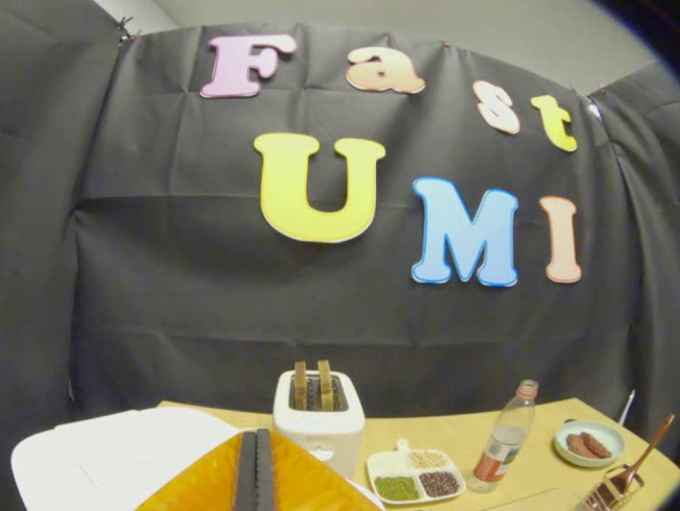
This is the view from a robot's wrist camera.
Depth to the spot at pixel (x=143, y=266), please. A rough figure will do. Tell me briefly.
76 cm or so.
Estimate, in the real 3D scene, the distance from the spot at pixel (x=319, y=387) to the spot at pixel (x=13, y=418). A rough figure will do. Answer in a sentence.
That's roughly 81 cm.
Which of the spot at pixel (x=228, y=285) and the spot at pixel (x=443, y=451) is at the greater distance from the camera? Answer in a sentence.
The spot at pixel (x=228, y=285) is deeper.
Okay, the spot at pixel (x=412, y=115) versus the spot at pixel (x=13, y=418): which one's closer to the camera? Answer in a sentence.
The spot at pixel (x=13, y=418) is closest.
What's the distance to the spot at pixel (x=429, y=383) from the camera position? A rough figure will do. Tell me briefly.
Close to 85 cm.
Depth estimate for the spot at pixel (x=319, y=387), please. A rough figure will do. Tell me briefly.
Maybe 51 cm.
